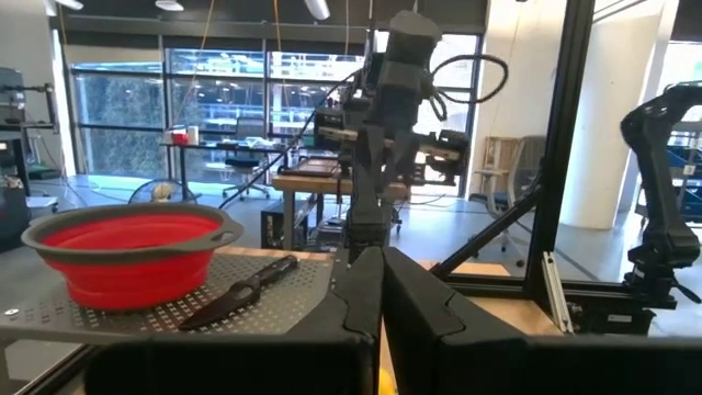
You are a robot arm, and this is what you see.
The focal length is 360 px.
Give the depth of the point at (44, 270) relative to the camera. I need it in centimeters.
The depth is 243.0cm.
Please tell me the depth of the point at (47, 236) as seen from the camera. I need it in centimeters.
Somewhere near 37.7cm.
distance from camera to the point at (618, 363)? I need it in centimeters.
Depth: 3.5cm.
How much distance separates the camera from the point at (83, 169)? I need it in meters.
It's about 4.650m away.
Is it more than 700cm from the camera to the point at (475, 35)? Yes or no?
No.
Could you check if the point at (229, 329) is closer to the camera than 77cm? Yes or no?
Yes.
